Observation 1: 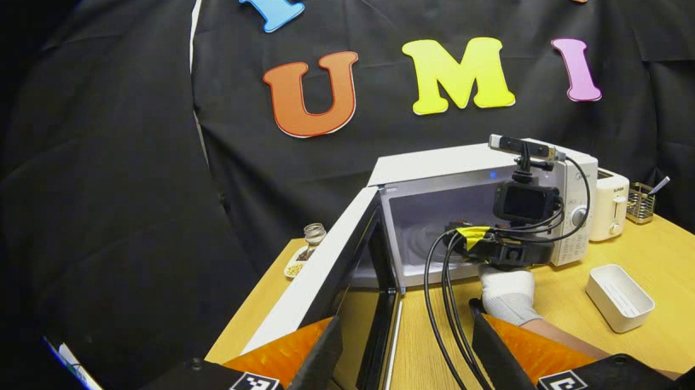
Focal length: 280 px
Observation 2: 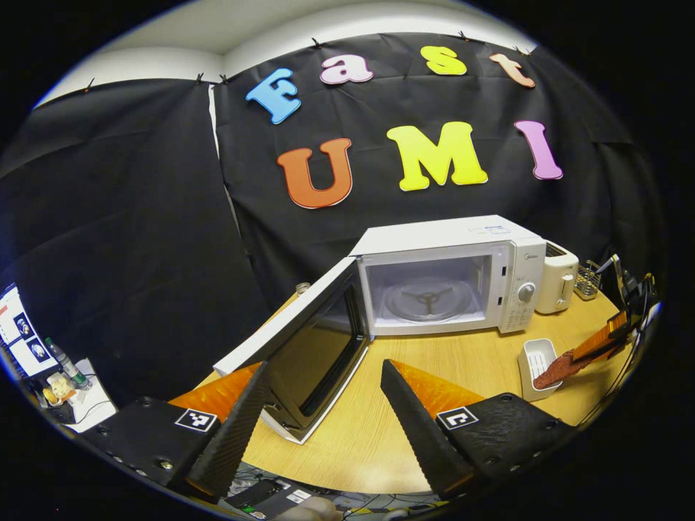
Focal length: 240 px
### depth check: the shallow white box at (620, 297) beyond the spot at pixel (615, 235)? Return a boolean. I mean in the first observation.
false

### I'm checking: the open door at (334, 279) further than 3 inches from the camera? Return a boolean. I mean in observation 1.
true

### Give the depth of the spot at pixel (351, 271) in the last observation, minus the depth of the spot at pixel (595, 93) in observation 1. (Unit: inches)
-7.3 inches

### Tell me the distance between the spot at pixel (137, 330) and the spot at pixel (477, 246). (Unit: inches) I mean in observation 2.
about 40.7 inches

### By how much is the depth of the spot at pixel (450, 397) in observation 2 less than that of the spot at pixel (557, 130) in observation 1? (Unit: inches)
23.4 inches

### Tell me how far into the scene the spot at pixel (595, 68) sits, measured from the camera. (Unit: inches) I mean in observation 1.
about 22.3 inches

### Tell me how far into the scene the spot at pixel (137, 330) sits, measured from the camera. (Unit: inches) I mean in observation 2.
about 20.7 inches

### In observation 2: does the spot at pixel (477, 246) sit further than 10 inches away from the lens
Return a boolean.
true

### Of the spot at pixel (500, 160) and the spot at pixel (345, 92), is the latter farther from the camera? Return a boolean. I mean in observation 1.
true

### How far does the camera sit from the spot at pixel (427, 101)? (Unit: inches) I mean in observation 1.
about 30.2 inches

